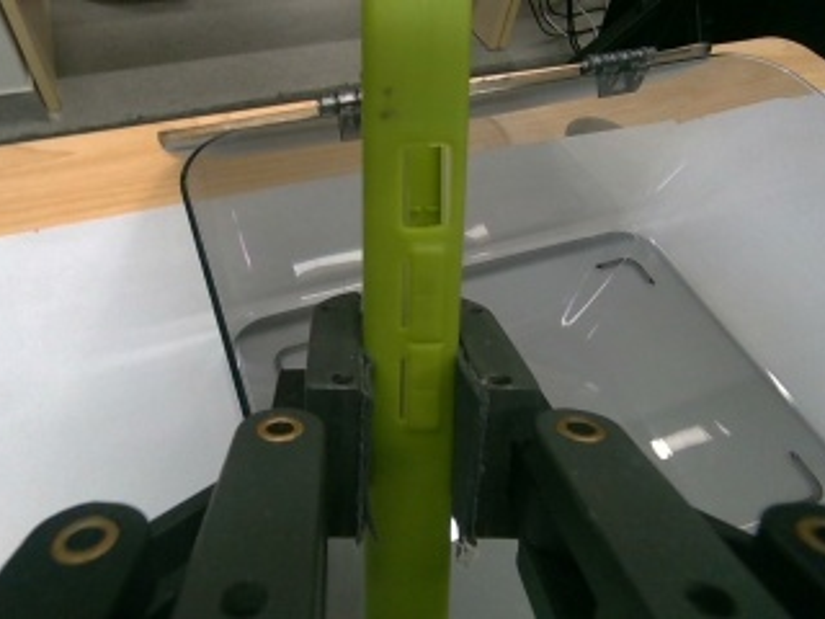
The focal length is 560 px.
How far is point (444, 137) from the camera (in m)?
0.083
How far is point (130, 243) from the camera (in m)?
0.267
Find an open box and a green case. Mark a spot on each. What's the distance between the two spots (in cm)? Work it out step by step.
Open box: pixel (620, 310), depth ≈ 26.1 cm
Green case: pixel (416, 246), depth ≈ 8.5 cm
Offset across the image ≈ 12.0 cm
Depth offset = 26.1 - 8.5 = 17.6 cm
Straight-line distance = √(offset across the image² + depth offset²) = √(12.0² + 17.6²) = 21.3 cm
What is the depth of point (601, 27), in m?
1.356
